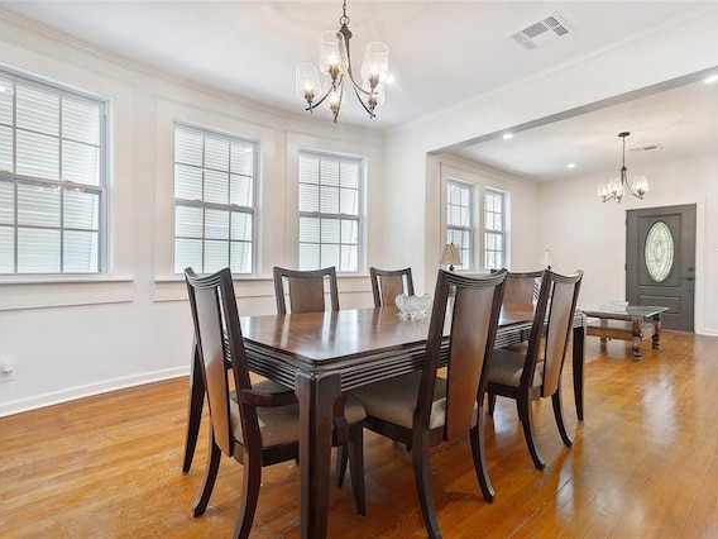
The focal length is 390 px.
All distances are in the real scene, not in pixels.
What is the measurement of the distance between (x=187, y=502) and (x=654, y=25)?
13.4 feet

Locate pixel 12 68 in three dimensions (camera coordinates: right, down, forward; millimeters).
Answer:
(-2464, -1423, 2811)

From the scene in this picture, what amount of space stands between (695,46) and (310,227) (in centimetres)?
366

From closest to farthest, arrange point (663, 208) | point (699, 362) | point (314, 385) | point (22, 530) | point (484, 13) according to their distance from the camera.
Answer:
1. point (314, 385)
2. point (22, 530)
3. point (484, 13)
4. point (699, 362)
5. point (663, 208)

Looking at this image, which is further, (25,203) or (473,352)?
(25,203)

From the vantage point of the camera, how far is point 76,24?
9.41 feet

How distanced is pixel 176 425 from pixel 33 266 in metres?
1.67

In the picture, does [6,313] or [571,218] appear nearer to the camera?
[6,313]

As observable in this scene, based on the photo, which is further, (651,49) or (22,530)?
(651,49)

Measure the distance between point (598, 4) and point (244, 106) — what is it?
10.3 ft

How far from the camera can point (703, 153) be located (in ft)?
19.2

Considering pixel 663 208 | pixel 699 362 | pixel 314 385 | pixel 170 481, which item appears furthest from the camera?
pixel 663 208

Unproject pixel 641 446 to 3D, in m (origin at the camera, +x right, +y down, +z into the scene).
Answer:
(1.66, 1.04, 2.31)

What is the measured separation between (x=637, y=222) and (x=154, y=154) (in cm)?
728

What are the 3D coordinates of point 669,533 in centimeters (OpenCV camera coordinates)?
(124, 105, 156)

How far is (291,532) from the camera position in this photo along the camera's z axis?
1563mm

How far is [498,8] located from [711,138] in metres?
4.42

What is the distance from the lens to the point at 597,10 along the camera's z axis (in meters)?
2.64

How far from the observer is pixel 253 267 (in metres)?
4.27

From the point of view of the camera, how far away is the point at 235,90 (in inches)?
153

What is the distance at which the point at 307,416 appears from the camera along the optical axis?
129cm

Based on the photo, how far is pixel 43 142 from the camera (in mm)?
2989

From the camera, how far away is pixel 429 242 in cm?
475
